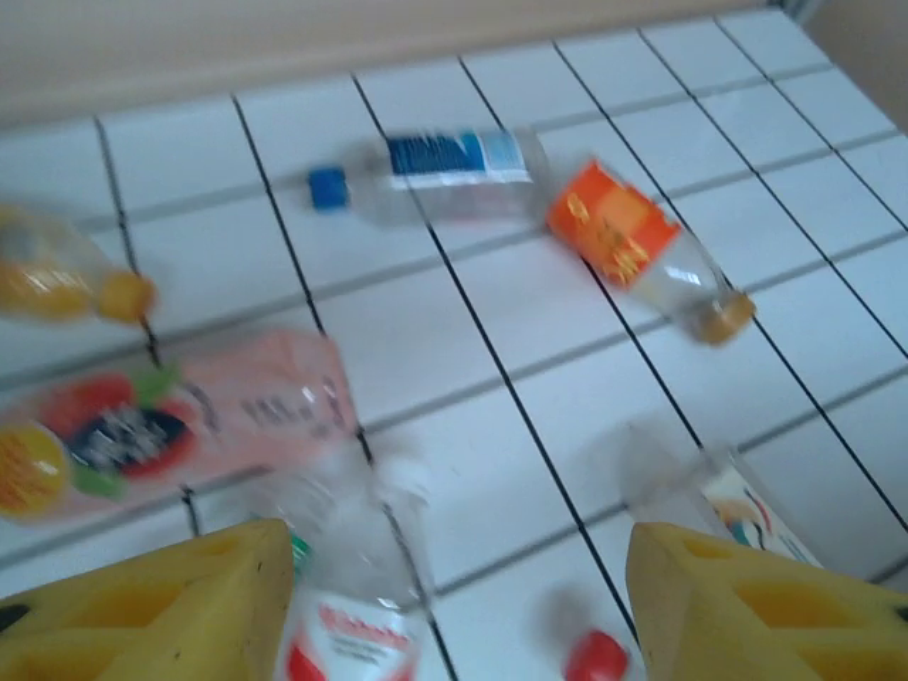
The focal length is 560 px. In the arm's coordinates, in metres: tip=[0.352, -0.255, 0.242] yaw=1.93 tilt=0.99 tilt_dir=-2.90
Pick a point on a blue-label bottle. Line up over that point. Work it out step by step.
Blue-label bottle: pixel (440, 163)
Where the gripper would land: (392, 616)
Gap right in the picture ~ 0.018 m
Gap up in the picture ~ 0.269 m
Picture right, in the arm's axes = (cos(yaw), sin(yaw)) = (cos(1.93), sin(1.93)) = (-0.352, 0.936)
Picture up, in the arm's axes = (-sin(yaw), cos(yaw)) = (-0.936, -0.352)
Move = gap right * picture right + gap up * picture up = 0.018 * (-0.352, 0.936) + 0.269 * (-0.936, -0.352) = (-0.258, -0.078) m
Target = tip + move = (0.352, -0.255) + (-0.258, -0.078) = (0.094, -0.333) m
Length of the move = sqrt((-0.258)**2 + (-0.078)**2) = 0.270 m
Lined up before the move (within 0.02 m)? 0.270 >= 0.02, so no
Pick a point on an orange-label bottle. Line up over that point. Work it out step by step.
Orange-label bottle: pixel (624, 236)
Where the gripper would land: (392, 616)
Gap right in the picture ~ 0.140 m
Gap up in the picture ~ 0.225 m
Picture right, in the arm's axes = (cos(yaw), sin(yaw)) = (cos(1.93), sin(1.93)) = (-0.352, 0.936)
Picture up, in the arm's axes = (-sin(yaw), cos(yaw)) = (-0.936, -0.352)
Move = gap right * picture right + gap up * picture up = 0.140 * (-0.352, 0.936) + 0.225 * (-0.936, -0.352) = (-0.260, 0.052) m
Target = tip + move = (0.352, -0.255) + (-0.260, 0.052) = (0.092, -0.203) m
Length of the move = sqrt((-0.260)**2 + 0.052**2) = 0.265 m
Lined up before the move (within 0.02 m)? 0.265 >= 0.02, so no
